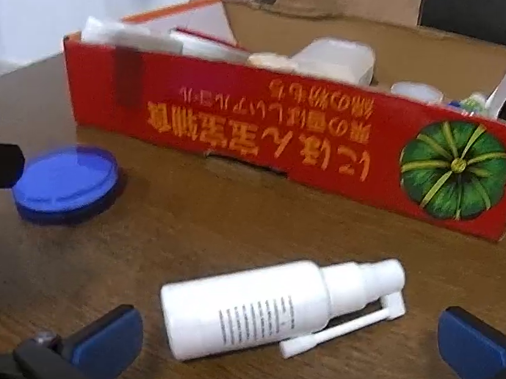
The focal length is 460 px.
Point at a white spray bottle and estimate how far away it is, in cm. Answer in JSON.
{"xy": [271, 307], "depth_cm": 16.1}
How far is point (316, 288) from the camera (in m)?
0.170
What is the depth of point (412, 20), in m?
0.479
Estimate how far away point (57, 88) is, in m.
0.418
